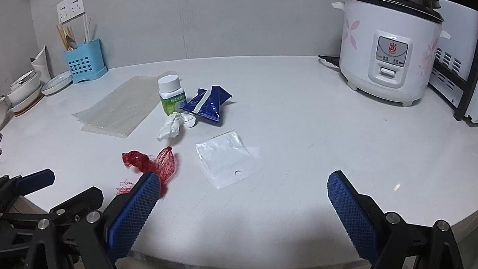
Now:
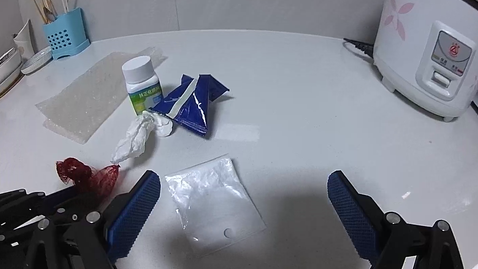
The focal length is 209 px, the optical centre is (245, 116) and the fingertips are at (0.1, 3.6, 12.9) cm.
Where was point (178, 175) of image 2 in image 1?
[204, 143]
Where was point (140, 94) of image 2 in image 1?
[171, 100]
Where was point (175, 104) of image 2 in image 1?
[197, 105]
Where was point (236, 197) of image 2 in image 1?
[241, 153]
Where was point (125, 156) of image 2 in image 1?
[167, 135]
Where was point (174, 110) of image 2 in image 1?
[197, 109]
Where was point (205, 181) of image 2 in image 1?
[221, 145]
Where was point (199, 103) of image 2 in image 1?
[213, 103]
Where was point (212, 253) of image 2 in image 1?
[228, 184]
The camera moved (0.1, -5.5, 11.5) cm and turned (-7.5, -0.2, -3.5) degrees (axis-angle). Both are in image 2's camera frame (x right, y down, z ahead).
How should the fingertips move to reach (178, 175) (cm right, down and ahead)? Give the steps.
Same point in image 1: (204, 143)
Lens distortion: small
Corrected for the turn = (204, 143) rotated by (7.5, 0.2, 3.5) degrees = (204, 113)
Parallax in y = 113 - 175 = -62 px
Pixels from centre = 113 - 116 = -3 px
Depth = (focal length × move down - pixels from centre × move ahead) / parallax = (209 × (-5.5) - (-3) × 11.5) / (-62) = (-1149.5 - (-34.5)) / (-62) = -1115 / (-62) = 18.0 cm
Right of the camera ≈ -6.2 cm
Down from the camera ≈ 5.5 cm
From the fingertips = (right, down, depth) - fingertips = (-6.2, 5.5, 18.0) - (0.1, 3.6, 12.9) = (-6.3, 1.9, 5.1) cm
Between the fingers? no
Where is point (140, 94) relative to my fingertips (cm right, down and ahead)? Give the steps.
Same point in image 1: (171, 100)
Lens distortion: too large to triangulate
Estimated depth ≈ 21.6 cm
Right of the camera ≈ -12.1 cm
Down from the camera ≈ -2.4 cm
From the fingertips = (right, down, depth) - fingertips = (-12.1, -2.4, 21.6) - (0.1, 3.6, 12.9) = (-12.2, -6.0, 8.7) cm
Between the fingers? no
